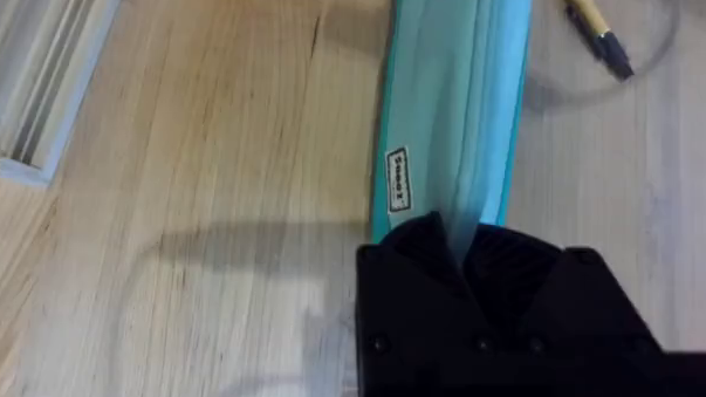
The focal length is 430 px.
Find the distance between the point at (260, 153) and the camera.
A) 0.574 meters
B) 0.269 meters
B

Find the distance between the point at (170, 312) and the camera.
A) 0.452 meters
B) 0.248 meters
B

Find the distance between the point at (338, 240) and the camera.
A) 0.167 meters
B) 0.068 meters
C) 0.106 meters
D) 0.263 meters
D

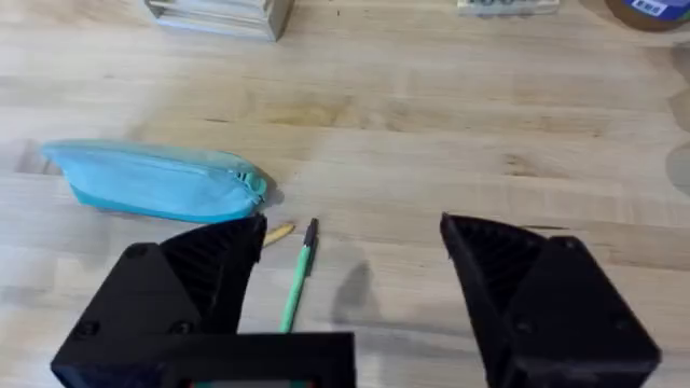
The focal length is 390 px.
Find the distance between the point at (544, 25) and the camera.
A) 3.652 meters
B) 0.979 meters
C) 1.891 meters
D) 0.507 meters
D

Find the distance between the point at (539, 95) and the camera.
A) 0.753 meters
B) 0.477 meters
B

Find the distance between the point at (608, 243) and the camera.
A) 0.418 meters
B) 0.223 meters
A

